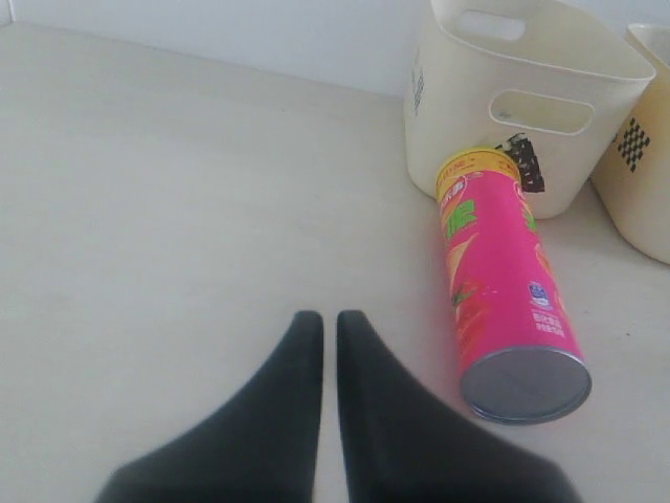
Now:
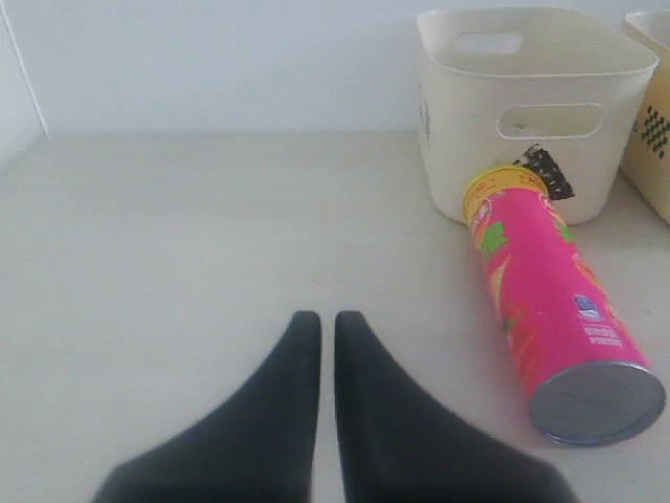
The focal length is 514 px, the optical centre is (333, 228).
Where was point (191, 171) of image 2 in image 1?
[168, 89]
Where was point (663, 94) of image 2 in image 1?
[649, 108]
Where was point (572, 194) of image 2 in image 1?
[542, 189]
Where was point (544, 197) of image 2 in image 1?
[518, 186]
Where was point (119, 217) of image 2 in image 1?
[85, 120]
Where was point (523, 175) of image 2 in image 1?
[503, 161]
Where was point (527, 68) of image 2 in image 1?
[525, 58]
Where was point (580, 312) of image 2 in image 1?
[532, 299]
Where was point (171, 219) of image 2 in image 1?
[140, 134]
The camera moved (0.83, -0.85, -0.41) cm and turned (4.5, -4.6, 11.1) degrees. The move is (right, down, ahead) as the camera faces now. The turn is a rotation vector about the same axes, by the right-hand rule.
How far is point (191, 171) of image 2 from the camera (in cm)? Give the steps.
Match in image 1: (168, 89)
Lens distortion: small
With the camera's turn undone = (168, 89) rotated by (-4.5, 4.6, -11.1) degrees = (196, 163)
Parallax in y = 163 - 171 = -8 px, too small to triangulate
Depth ~ 60.0 cm
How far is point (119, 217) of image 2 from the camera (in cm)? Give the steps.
Match in image 1: (85, 120)
Lens distortion: small
With the camera's turn undone = (85, 120) rotated by (-4.5, 4.6, -11.1) degrees = (125, 208)
Parallax in y = 208 - 217 = -9 px, too small to triangulate
Depth ~ 52.2 cm
